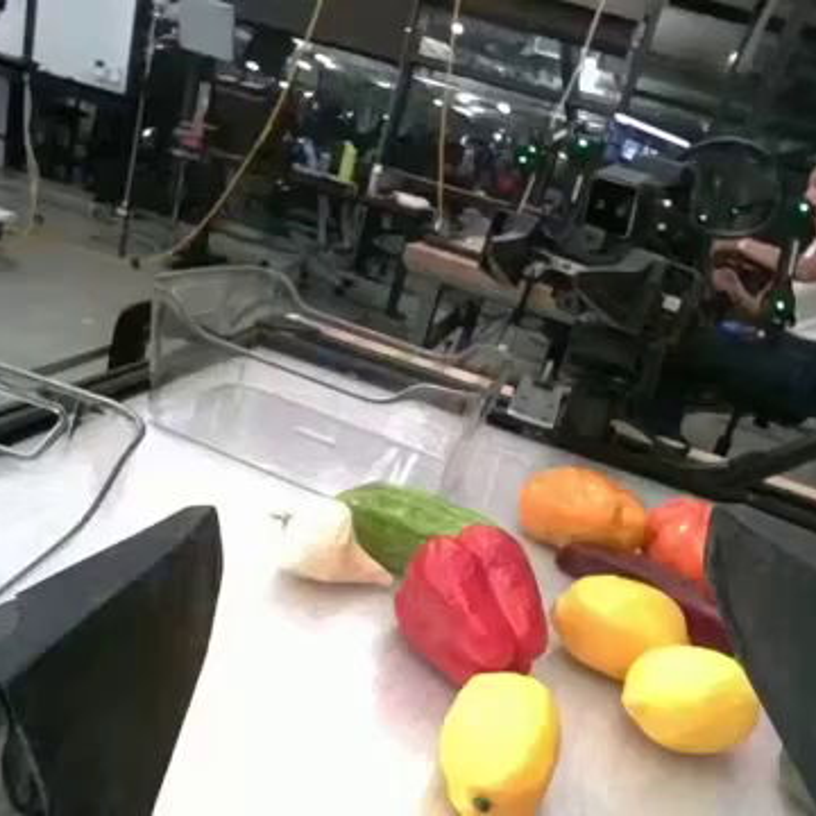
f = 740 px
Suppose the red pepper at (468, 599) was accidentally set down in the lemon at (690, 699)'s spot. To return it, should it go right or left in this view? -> left
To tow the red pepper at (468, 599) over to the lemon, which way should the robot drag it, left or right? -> right
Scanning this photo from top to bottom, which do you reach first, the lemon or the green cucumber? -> the green cucumber
